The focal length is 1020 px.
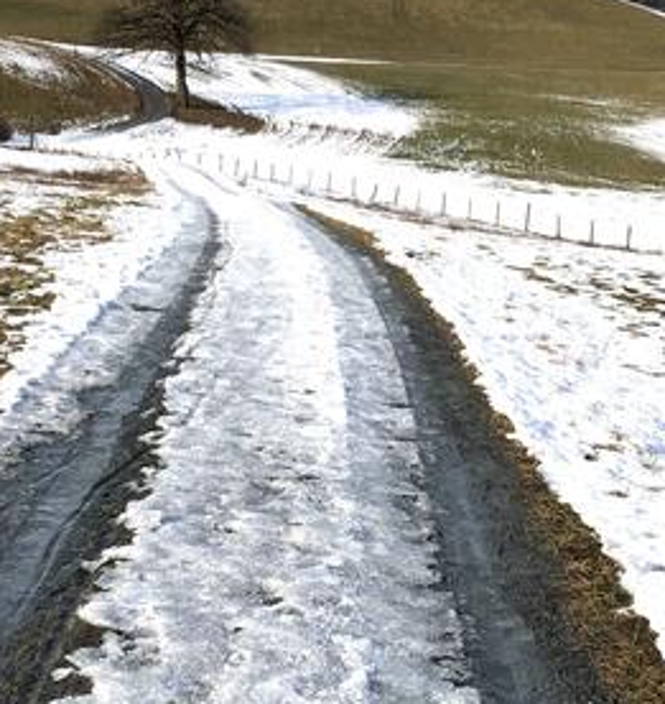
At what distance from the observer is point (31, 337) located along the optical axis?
17.5 metres

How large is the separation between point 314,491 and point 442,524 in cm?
152

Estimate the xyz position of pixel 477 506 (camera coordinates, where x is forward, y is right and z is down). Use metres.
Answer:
(11.56, 1.67, 1.76)

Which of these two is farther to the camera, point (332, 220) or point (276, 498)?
point (332, 220)

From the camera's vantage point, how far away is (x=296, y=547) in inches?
398

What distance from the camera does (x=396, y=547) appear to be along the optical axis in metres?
10.3

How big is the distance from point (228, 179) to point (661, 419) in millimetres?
40584

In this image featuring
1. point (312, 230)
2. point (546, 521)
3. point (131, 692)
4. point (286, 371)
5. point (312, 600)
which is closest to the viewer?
point (131, 692)

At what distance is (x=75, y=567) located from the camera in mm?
9721

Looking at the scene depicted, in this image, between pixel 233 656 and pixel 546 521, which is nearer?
pixel 233 656

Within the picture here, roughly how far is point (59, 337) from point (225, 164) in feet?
156

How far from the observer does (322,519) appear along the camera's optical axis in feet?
35.5

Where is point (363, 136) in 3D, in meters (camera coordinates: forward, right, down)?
(75.44, 2.38, -15.86)

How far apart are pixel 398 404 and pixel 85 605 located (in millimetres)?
7095

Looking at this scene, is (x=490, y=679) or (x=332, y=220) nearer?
(x=490, y=679)

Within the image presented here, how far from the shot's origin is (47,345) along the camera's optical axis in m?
17.0

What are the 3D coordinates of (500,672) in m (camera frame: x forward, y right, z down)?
(8.12, 1.36, 2.56)

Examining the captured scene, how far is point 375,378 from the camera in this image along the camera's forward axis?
16409mm

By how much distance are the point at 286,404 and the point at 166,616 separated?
6.16 m

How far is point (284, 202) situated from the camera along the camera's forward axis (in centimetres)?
4306

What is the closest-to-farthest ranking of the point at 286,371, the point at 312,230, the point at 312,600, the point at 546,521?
the point at 312,600 → the point at 546,521 → the point at 286,371 → the point at 312,230

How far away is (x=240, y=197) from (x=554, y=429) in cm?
3013

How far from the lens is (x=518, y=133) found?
7575 centimetres
